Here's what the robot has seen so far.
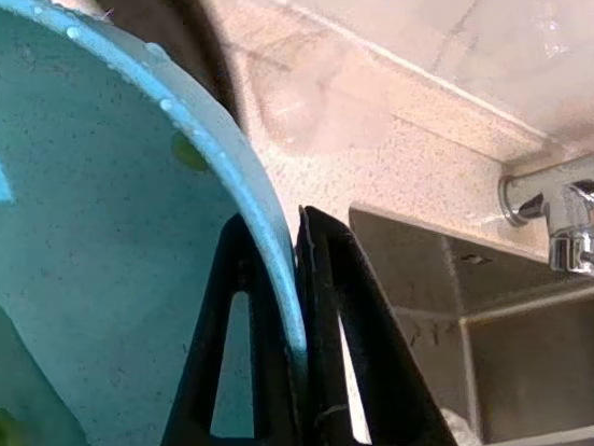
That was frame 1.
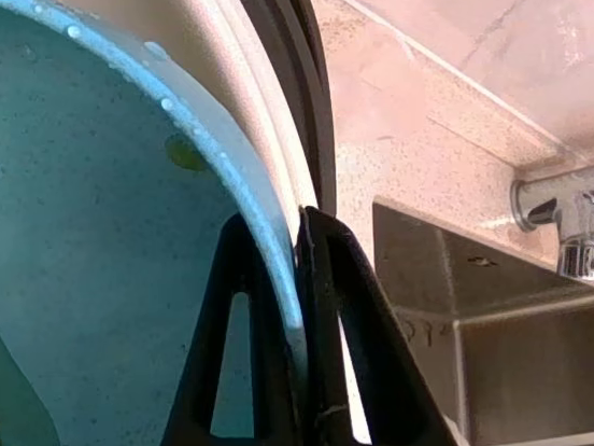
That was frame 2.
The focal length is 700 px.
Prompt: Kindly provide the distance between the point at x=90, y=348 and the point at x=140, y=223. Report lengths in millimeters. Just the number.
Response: 34

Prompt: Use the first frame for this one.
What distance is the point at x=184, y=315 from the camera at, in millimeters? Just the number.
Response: 148

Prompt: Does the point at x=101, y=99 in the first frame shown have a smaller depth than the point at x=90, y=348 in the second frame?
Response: Yes.

